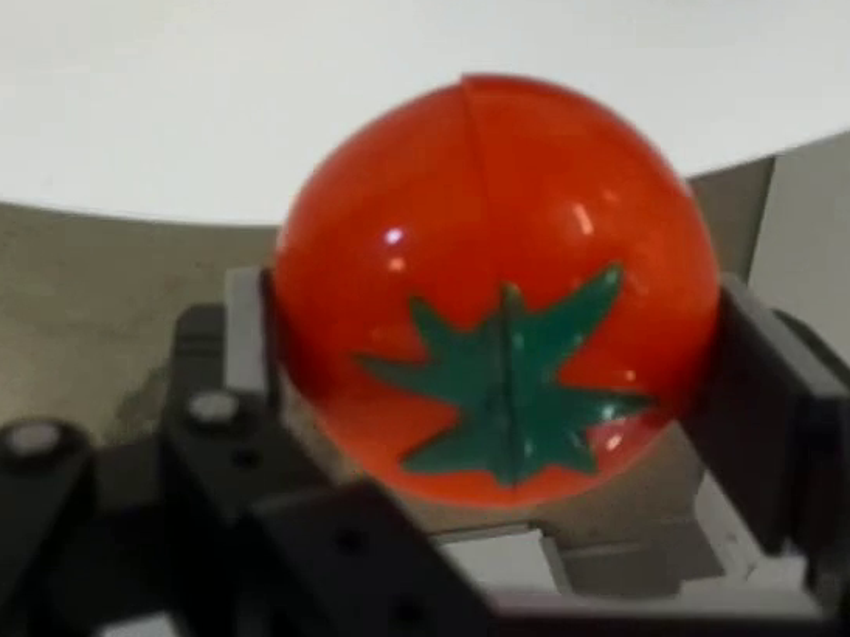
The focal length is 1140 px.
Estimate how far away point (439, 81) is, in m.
0.34
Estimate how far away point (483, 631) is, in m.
0.09
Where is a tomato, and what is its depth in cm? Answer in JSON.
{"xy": [472, 180], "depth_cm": 13.9}
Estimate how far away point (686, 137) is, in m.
0.37
